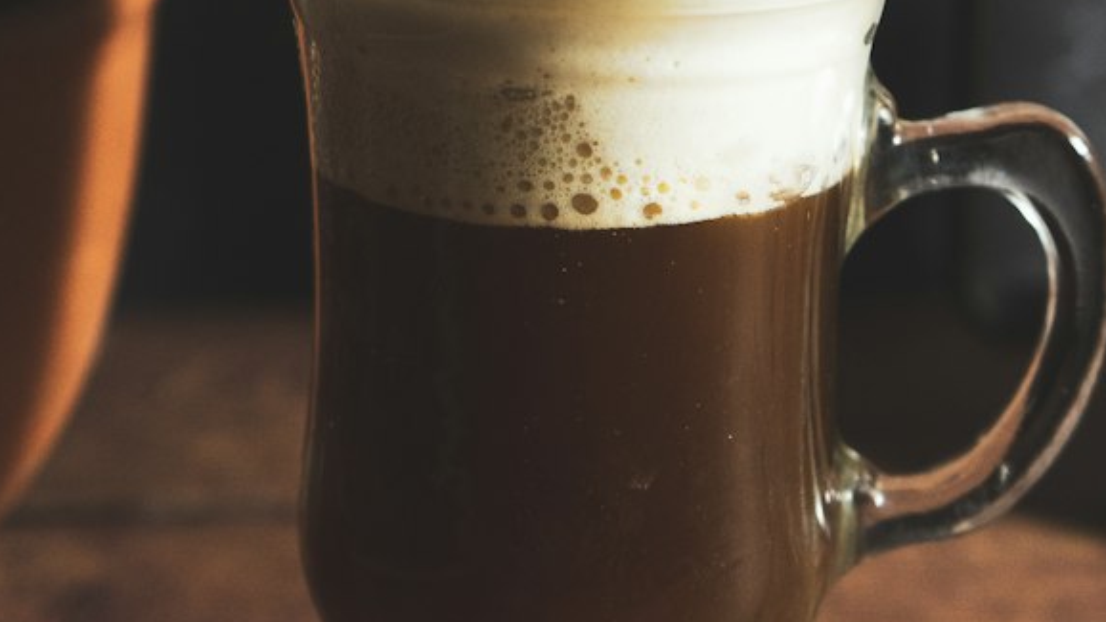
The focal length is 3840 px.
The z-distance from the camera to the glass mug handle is 0.48 metres.
